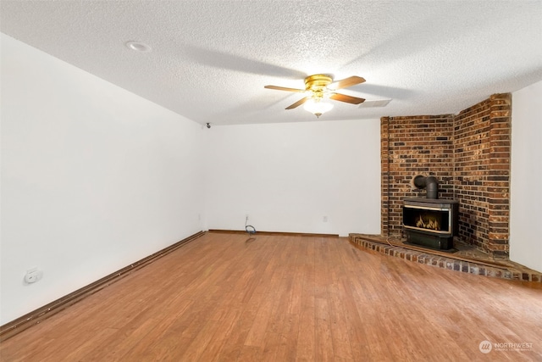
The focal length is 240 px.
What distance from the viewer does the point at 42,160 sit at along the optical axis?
2.10m

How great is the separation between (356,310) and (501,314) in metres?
1.25

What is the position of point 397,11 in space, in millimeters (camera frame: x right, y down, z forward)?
(811, -1085, 1530)

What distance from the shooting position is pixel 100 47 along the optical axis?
2.00 meters

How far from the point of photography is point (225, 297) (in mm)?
2381

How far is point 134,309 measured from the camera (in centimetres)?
219

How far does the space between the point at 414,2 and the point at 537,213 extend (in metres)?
2.98

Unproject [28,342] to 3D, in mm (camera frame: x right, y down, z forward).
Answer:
(-1770, 1180, 1743)

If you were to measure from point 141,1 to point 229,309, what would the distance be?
2.41m

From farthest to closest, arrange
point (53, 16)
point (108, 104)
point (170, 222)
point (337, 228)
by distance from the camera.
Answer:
point (337, 228) → point (170, 222) → point (108, 104) → point (53, 16)

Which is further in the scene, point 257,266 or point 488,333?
point 257,266

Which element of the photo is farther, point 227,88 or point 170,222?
point 170,222

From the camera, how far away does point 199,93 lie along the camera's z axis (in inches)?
122

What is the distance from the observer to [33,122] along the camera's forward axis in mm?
2033

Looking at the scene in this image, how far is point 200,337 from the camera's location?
180cm

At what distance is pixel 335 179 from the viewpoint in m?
4.73

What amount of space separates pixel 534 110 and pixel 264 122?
3878 millimetres

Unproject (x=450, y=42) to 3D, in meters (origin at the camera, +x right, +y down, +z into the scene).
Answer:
(1.42, -1.09, 1.90)

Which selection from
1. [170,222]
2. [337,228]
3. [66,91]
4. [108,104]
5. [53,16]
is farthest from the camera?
[337,228]

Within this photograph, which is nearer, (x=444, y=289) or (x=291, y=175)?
(x=444, y=289)

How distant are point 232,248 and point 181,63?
9.40 feet

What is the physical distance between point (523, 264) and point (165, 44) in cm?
460

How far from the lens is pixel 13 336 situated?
71.0 inches
